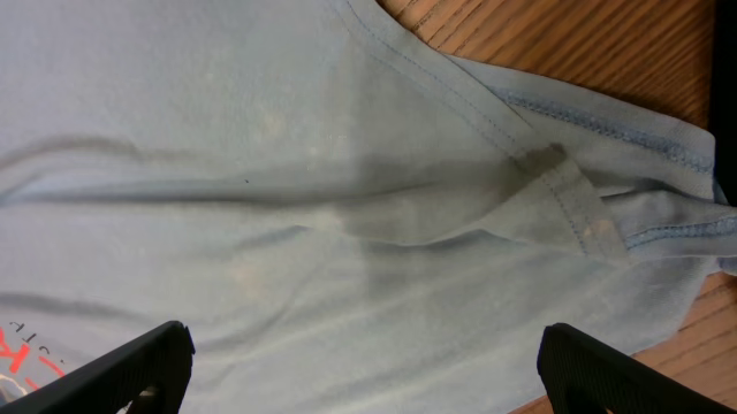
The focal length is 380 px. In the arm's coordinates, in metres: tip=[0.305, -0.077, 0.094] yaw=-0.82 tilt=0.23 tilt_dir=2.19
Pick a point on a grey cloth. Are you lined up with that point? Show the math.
Grey cloth: at (351, 197)
Going straight down, the gripper lands at: (411, 201)
Error right in the image ≈ -0.031 m
Error up in the image ≈ -0.002 m
Image right, in the arm's axes = (cos(yaw), sin(yaw)) = (cos(-0.82), sin(-0.82)) = (0.682, -0.731)
Image up, in the arm's axes = (-sin(yaw), cos(yaw)) = (0.731, 0.682)
Move = error right * image right + error up * image up = -0.031 * (0.682, -0.731) + (-0.002) * (0.731, 0.682) = (-0.023, 0.021) m
New position = tip + move = (0.305, -0.077) + (-0.023, 0.021) = (0.282, -0.056) m
Distance to move = sqrt((-0.023)^2 + 0.021^2) = 0.031 m
Lined up (within 0.02 m)? 0.031 >= 0.02, so no
